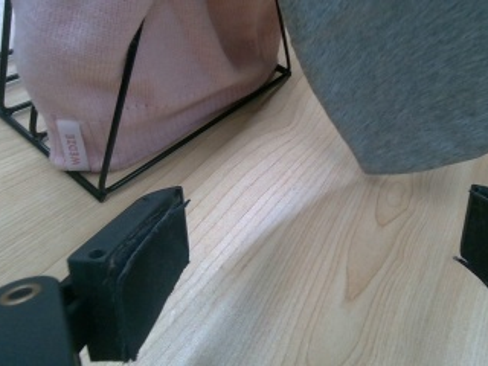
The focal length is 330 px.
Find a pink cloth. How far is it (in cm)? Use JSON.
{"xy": [206, 58], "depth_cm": 19.4}
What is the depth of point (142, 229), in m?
0.073
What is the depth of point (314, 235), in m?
0.197
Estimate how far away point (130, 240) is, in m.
0.068
